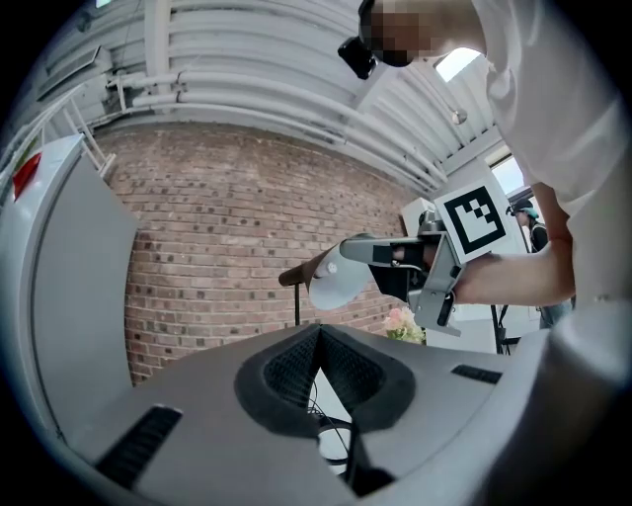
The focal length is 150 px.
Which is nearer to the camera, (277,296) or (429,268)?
(429,268)

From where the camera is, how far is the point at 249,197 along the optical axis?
852mm

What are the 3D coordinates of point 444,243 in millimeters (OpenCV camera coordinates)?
(112, -6, 105)

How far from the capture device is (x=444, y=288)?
10.9 cm

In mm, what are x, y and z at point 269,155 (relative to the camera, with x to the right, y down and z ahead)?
(-359, -728, 1009)

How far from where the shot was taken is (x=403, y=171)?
166.6 centimetres

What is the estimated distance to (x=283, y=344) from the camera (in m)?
0.074

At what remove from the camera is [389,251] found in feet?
0.476

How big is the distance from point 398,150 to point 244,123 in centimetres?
166.5

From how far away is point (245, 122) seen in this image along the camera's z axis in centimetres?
97.6

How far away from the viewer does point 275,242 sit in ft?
2.773

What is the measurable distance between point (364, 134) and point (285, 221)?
1270mm

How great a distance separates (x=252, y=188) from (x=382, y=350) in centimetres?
102.8

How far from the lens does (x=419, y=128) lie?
1.318 meters

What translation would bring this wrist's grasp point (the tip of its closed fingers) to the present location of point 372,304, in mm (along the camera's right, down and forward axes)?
(409, 349, 904)

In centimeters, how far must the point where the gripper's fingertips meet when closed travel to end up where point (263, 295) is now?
71.2

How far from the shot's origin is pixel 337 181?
4.034 feet

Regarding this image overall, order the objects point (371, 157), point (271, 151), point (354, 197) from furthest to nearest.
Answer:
1. point (371, 157)
2. point (354, 197)
3. point (271, 151)

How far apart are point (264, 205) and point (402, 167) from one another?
180.9 cm

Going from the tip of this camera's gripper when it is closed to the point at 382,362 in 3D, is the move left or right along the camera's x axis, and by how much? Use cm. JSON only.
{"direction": "right", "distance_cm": 2.2}

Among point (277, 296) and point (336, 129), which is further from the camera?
point (336, 129)

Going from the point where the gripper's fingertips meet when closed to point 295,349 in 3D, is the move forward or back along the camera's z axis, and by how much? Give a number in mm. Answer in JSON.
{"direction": "back", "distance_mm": 35}

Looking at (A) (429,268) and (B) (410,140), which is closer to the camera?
(A) (429,268)

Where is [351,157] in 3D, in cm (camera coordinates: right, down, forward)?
(38.7, -101.7, 146.2)

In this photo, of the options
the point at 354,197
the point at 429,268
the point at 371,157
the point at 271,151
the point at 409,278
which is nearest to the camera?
the point at 429,268

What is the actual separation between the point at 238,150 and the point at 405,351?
130.9 cm

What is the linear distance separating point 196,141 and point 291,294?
129.3 cm
